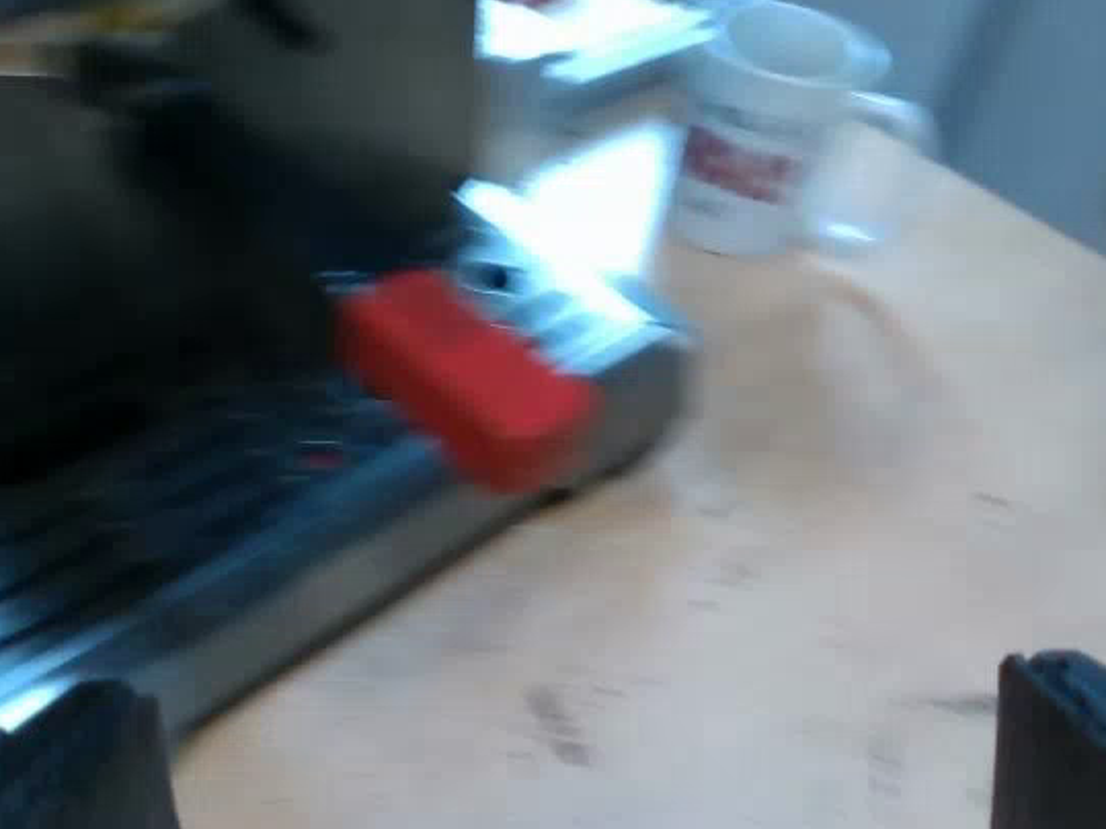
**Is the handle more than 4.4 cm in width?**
no

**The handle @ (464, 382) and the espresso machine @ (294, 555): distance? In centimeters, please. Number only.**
16.5

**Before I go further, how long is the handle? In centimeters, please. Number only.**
5.2

